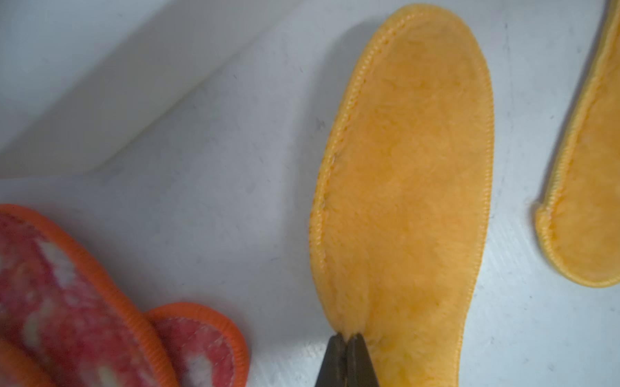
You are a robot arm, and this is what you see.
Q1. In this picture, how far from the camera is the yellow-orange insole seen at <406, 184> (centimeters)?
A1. about 10.0 centimeters

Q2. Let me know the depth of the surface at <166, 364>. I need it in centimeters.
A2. about 10.3 centimeters

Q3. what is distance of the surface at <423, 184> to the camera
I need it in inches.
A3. about 4.0 inches

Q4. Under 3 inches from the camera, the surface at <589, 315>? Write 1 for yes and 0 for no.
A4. 0

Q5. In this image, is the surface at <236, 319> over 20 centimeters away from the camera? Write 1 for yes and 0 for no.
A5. 0

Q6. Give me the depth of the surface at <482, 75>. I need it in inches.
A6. about 4.1 inches

